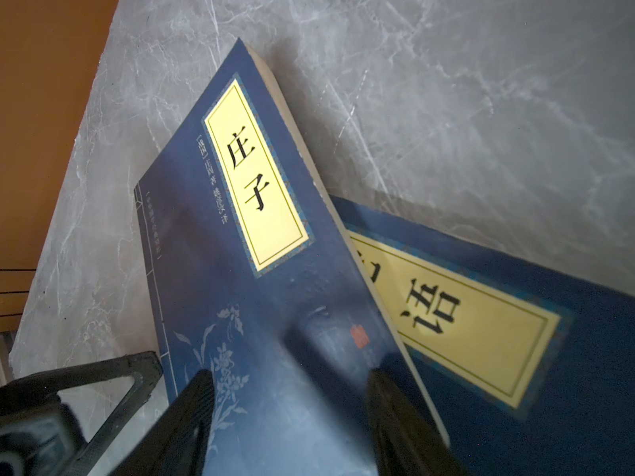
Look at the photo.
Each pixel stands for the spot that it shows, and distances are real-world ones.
(1) What is the Euclidean distance between the spot at x=347, y=170 and the spot at x=460, y=47?
Solution: ~6.4 centimeters
(2) Could you estimate how far the spot at x=362, y=352 is from the camera?
Solution: ~10.1 centimeters
(3) By how much does the camera's distance to the spot at x=86, y=160 exceed its distance to the spot at x=347, y=170?
Solution: ~12.7 centimeters
(4) How far is the spot at x=287, y=342 from me, looking through this camera?
Solution: ~11.4 centimeters
